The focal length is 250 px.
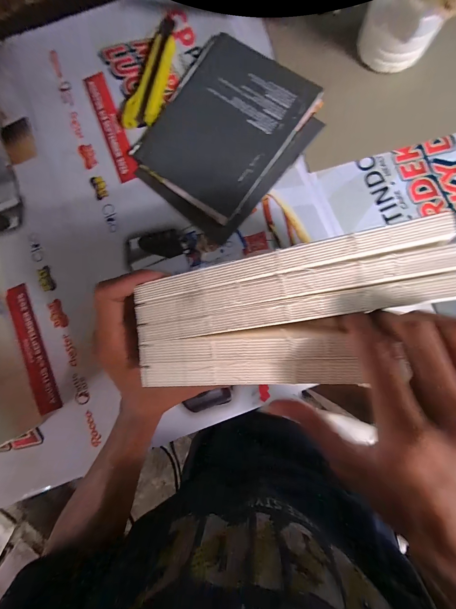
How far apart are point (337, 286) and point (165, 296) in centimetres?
11.5

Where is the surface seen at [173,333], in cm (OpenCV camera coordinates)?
(-3.6, 2.0, 17.1)

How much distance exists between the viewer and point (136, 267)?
0.340 m

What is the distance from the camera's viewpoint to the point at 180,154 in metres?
0.340

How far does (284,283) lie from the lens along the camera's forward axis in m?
0.169

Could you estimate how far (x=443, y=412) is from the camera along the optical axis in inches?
4.69

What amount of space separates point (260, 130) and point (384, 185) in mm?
177

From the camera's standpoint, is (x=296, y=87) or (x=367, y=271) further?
(x=296, y=87)

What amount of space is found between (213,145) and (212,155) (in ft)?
0.047

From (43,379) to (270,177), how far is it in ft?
1.295

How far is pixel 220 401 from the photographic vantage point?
0.318 metres

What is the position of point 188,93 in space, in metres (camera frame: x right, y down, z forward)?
(-0.054, -0.287, 0.346)

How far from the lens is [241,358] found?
0.547ft

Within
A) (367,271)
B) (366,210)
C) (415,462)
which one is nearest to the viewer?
(415,462)

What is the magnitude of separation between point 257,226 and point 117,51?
1.095 feet

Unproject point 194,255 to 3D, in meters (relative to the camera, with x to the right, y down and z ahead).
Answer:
(-0.044, -0.064, 0.335)

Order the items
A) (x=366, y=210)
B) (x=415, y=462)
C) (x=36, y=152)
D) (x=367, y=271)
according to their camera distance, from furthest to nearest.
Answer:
(x=36, y=152) > (x=366, y=210) > (x=367, y=271) > (x=415, y=462)

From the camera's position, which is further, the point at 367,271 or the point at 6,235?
the point at 6,235

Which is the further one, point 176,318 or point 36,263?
point 36,263

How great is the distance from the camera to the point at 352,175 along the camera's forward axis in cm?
33.5

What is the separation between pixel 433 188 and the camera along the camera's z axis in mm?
326

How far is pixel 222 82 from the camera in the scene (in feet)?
1.132

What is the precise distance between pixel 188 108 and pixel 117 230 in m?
0.191
